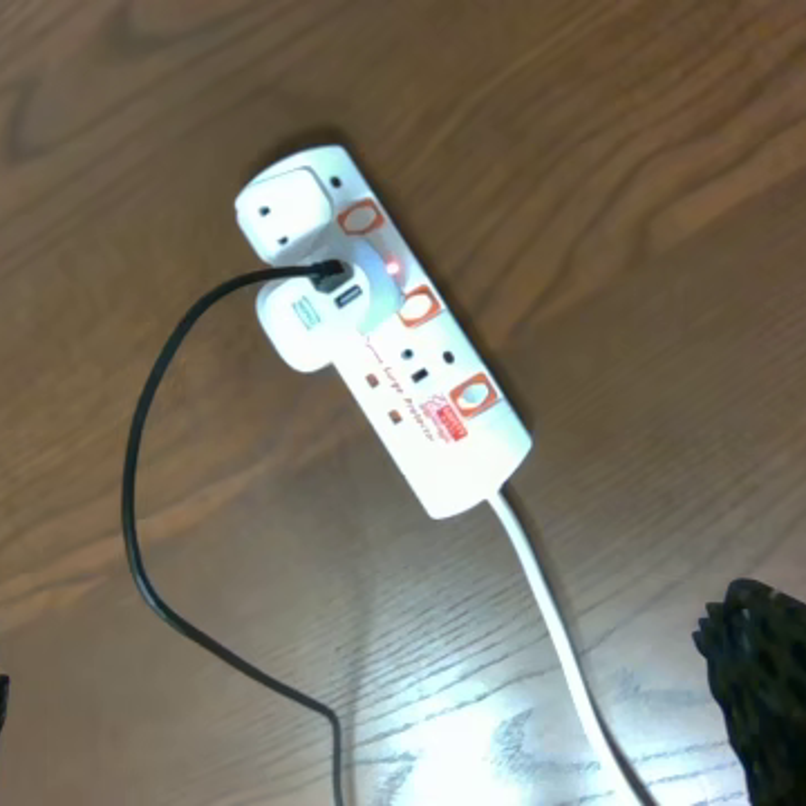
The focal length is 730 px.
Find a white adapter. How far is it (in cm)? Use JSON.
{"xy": [370, 325], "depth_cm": 35.3}
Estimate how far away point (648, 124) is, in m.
0.366
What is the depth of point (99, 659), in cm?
45.8
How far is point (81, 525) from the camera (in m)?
0.454
